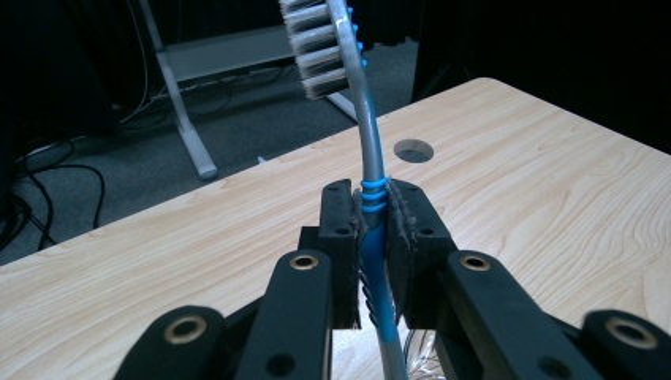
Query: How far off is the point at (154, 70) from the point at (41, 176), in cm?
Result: I get 64.8 centimeters.
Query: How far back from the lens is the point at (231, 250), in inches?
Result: Around 12.5 inches.
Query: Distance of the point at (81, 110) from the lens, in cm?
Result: That's 134.2 centimeters.
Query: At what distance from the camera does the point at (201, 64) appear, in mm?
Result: Around 1419 millimeters.
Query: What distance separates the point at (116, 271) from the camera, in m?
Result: 0.301 meters from the camera.
